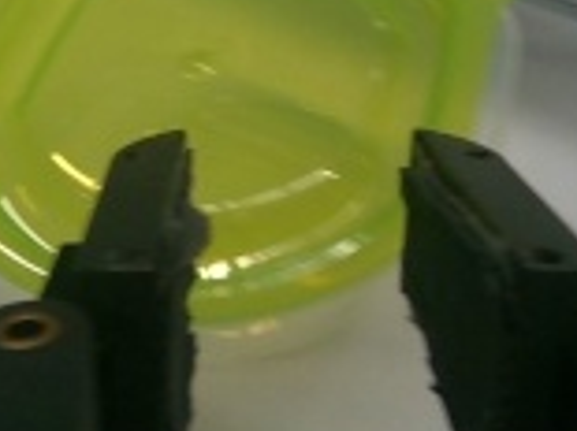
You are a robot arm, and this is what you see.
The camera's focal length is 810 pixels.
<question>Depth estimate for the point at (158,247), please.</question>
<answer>7.8 centimetres</answer>
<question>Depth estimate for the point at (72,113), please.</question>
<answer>15.1 centimetres</answer>
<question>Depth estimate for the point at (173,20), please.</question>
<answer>16.1 centimetres</answer>
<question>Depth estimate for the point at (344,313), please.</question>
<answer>18.8 centimetres</answer>
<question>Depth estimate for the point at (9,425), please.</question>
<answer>5.8 centimetres</answer>
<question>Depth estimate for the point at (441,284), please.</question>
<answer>9.2 centimetres</answer>
